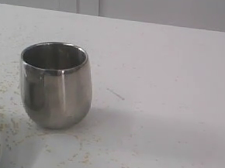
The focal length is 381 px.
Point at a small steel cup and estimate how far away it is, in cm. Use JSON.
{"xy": [56, 84], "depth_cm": 36.9}
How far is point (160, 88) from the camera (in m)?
0.505
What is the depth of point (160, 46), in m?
0.617
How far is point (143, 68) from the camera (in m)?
0.549
